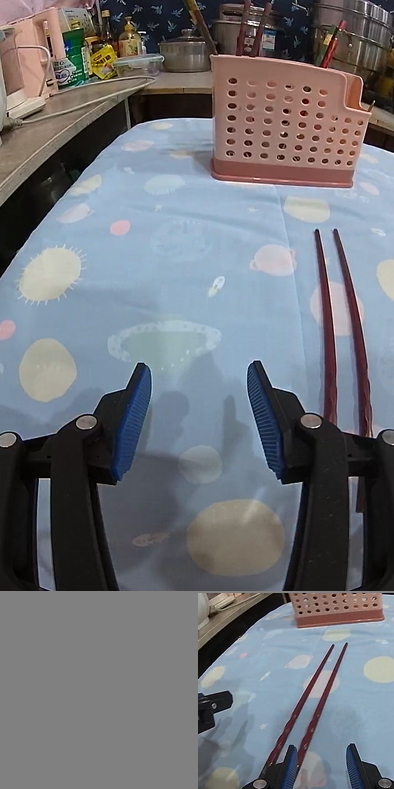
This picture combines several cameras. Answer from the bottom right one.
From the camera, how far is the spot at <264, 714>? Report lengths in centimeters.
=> About 21.6cm
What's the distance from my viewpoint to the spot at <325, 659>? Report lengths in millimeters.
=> About 255mm
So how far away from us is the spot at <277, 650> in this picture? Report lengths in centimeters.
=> About 32.1cm
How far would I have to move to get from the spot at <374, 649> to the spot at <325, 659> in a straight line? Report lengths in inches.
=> About 2.9in
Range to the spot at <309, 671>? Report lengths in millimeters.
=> About 247mm
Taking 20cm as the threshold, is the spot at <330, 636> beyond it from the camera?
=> Yep
